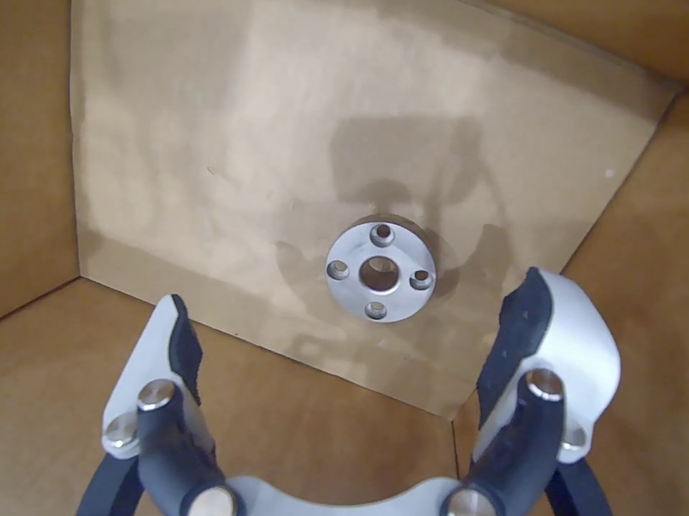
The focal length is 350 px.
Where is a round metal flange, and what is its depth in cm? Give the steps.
Position in the image: (380, 269)
Edges: (380, 220), (380, 322)
Apparent size = 322 - 220 = 102 px
Actual size ~ 5.4 cm
Distance = focal length * actual size / apparent size = 350 * 5.4 / 102 = 18.5 cm
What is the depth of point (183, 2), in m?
0.15
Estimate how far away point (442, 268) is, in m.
0.19
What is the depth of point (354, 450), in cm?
19.8
